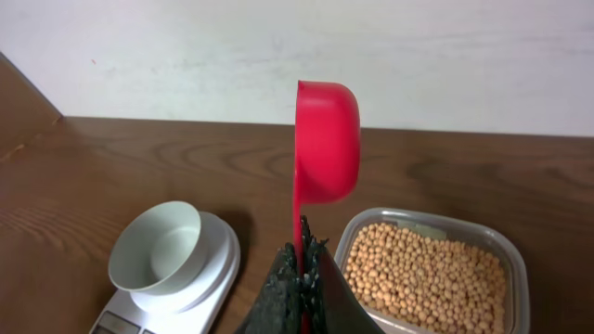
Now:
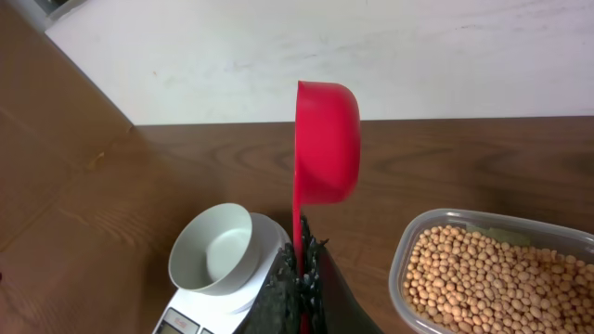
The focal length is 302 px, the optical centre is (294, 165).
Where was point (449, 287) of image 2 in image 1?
[382, 276]
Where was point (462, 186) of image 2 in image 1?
[395, 190]
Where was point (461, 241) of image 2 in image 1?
[393, 237]
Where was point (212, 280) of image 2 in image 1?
[156, 279]
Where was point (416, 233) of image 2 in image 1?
[355, 230]
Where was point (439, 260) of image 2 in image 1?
[374, 253]
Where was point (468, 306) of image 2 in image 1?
[396, 292]
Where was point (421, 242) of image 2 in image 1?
[360, 238]
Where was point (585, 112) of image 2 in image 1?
[490, 130]
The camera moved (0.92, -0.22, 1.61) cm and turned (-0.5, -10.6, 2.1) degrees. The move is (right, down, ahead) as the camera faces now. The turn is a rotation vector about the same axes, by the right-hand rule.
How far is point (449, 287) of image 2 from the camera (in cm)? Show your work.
In image 1: (382, 276)
Lens distortion: small
Without the rotation = (382, 276) rotated by (0.5, 10.6, -2.1) degrees = (451, 277)
Parallax in y = 277 − 287 = -10 px
Pixels from centre = 277 − 165 = 112 px
Depth = (focal length × move down − pixels from centre × move ahead) ÷ parallax = (302 × (-0.22) − 112 × 1.61) ÷ (-10) = (-66.44 − 180.32) ÷ (-10) = -246.76 ÷ (-10) = 24.7 cm
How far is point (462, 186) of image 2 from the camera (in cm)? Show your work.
In image 1: (395, 190)
Lens distortion: small
Without the rotation = (395, 190) rotated by (0.5, 10.6, -2.1) degrees = (463, 184)
Parallax in y = 184 − 186 = -2 px, too small to triangulate
Estimated depth ≈ 37.7 cm
